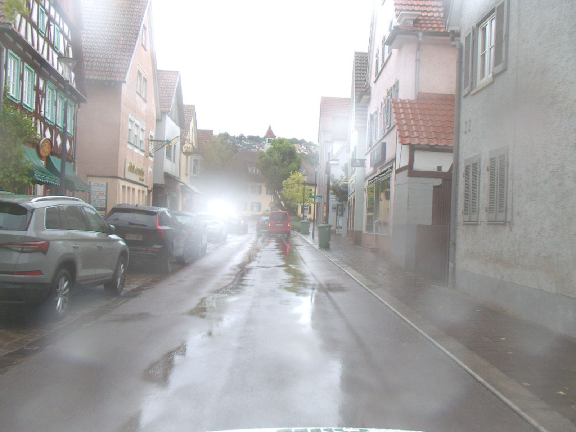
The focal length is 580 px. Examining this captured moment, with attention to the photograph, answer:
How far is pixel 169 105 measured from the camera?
1540 inches

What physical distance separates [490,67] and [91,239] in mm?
7777

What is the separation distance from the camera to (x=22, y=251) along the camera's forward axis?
738cm

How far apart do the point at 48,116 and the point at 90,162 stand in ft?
24.4

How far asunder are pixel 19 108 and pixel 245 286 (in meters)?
10.1

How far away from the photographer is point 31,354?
711 centimetres

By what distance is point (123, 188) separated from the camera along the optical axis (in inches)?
1180

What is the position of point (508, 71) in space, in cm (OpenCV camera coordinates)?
(381, -239, 1001)

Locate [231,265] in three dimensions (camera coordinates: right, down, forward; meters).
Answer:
(-1.69, 1.40, 17.45)

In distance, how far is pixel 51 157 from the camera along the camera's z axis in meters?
21.5

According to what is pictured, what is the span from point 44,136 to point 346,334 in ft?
54.2

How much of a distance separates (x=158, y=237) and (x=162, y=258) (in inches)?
19.8

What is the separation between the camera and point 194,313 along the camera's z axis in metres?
9.02

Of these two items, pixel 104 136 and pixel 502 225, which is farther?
pixel 104 136

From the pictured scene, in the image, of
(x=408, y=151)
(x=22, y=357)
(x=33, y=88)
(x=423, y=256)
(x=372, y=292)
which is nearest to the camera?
(x=22, y=357)

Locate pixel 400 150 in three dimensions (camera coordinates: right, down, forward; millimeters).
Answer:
(3671, -2040, 18920)

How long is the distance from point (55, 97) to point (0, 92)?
594 cm

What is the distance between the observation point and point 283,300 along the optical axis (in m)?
10.5

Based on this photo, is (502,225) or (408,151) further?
(408,151)

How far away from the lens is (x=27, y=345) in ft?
23.9

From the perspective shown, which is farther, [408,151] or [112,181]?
[112,181]

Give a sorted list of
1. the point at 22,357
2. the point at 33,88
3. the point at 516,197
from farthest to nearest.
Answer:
the point at 33,88, the point at 516,197, the point at 22,357

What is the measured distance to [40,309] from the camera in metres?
7.49
